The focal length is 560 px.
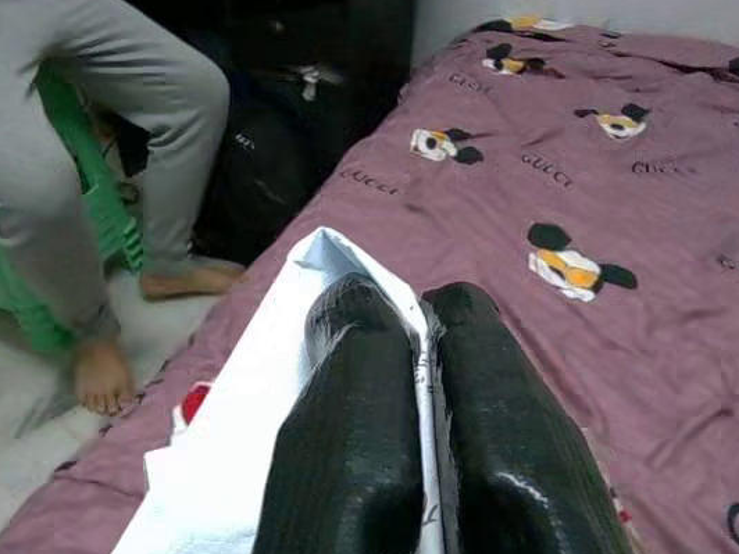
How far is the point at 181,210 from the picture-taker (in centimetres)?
106.2

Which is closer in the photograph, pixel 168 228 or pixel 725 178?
pixel 725 178

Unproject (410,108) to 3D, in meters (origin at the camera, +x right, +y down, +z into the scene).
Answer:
(0.072, -0.296, 0.998)

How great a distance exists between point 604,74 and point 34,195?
102.1 centimetres

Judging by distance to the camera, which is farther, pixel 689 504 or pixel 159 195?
pixel 159 195

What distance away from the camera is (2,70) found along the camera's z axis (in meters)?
0.809

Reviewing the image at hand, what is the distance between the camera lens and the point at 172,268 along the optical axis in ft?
3.759

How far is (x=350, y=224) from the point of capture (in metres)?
0.721

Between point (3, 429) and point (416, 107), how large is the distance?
92.5 centimetres

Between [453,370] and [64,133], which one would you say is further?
[64,133]

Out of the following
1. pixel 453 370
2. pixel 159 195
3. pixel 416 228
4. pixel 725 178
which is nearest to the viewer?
pixel 453 370

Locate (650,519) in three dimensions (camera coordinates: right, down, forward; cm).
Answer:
(18.6, 16.1, 37.5)

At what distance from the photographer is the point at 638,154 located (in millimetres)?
889

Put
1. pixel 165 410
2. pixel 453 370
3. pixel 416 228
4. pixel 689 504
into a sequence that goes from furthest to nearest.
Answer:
pixel 416 228
pixel 165 410
pixel 689 504
pixel 453 370

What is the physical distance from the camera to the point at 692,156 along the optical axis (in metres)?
0.887

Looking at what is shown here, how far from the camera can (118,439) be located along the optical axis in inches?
18.08

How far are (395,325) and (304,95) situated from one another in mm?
1180

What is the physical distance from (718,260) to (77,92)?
101.9 centimetres

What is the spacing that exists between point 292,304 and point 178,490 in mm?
39

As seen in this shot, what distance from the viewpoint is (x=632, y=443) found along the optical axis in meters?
0.473

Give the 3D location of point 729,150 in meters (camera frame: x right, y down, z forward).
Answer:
(0.575, -0.202, 0.905)

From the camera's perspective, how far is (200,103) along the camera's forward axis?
97.6 centimetres

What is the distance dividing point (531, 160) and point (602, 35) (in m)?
0.522
